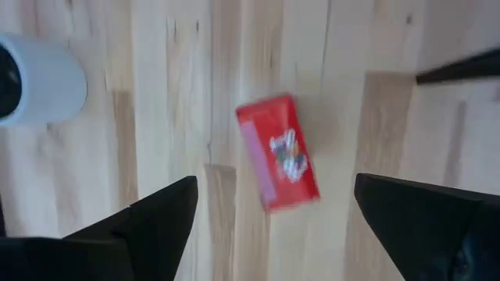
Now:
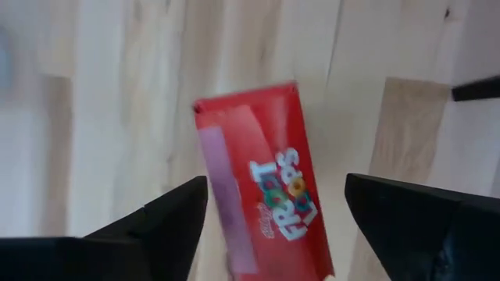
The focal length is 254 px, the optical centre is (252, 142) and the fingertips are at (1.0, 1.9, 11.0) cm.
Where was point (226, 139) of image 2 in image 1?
[256, 128]
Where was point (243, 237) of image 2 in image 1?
[268, 181]
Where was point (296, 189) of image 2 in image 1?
[295, 151]
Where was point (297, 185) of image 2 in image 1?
[295, 148]
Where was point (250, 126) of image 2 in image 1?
[268, 120]
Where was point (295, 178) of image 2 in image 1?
[294, 144]
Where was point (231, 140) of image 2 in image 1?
[259, 128]
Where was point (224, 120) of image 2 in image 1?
[254, 118]
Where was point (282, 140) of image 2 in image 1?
[286, 126]
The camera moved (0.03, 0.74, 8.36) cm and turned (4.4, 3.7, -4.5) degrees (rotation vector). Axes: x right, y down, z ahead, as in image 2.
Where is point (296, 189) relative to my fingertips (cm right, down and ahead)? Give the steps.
Same point in image 1: (295, 151)
Lens distortion: small
With the camera's turn undone = (295, 151) rotated by (-4.4, -3.7, 4.5) degrees = (277, 173)
Disparity in x = 277 − 296 = -19 px
Pixels from centre = 277 − 252 = 25 px
Depth = (focal length × move right − pixels from centre × move ahead) ÷ disparity = (254 × 0.03 − 25 × 8.36) ÷ (-19) = (7.62 − 209) ÷ (-19) = -201.38 ÷ (-19) = 10.6 cm
Right of the camera = (x − centre x) × depth ÷ focal length = (296 − 252) × 10.6 ÷ 254 = 1.8 cm
Down from the camera = (y − centre y) × depth ÷ focal length = (189 − 142) × 10.6 ÷ 254 = 2.0 cm
From the fingertips = (right, down, depth) − fingertips = (1.8, 2.0, 10.6) − (1.0, 1.9, 11.0) = (0.8, 0.1, -0.4) cm
Between the fingers? yes
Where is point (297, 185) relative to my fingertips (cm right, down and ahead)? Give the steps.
Same point in image 1: (295, 148)
Lens distortion: small
With the camera's turn undone = (295, 148) rotated by (-4.4, -3.7, 4.5) degrees = (277, 170)
Disparity in x = 277 − 297 = -20 px
Pixels from centre = 277 − 252 = 25 px
Depth = (focal length × move right − pixels from centre × move ahead) ÷ disparity = (254 × 0.03 − 25 × 8.36) ÷ (-20) = (7.62 − 209) ÷ (-20) = -201.38 ÷ (-20) = 10.1 cm
Right of the camera = (x − centre x) × depth ÷ focal length = (297 − 252) × 10.1 ÷ 254 = 1.8 cm
Down from the camera = (y − centre y) × depth ÷ focal length = (185 − 142) × 10.1 ÷ 254 = 1.7 cm
From the fingertips = (right, down, depth) − fingertips = (1.8, 1.7, 10.1) − (1.0, 1.9, 11.0) = (0.8, -0.2, -0.9) cm
Between the fingers? yes
